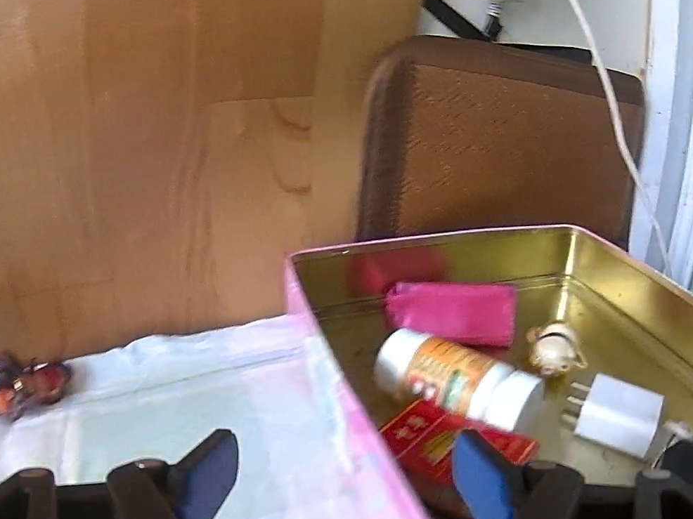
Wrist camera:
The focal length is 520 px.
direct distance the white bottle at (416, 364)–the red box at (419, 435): 5.2 centimeters
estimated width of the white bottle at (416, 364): 4.2 centimeters
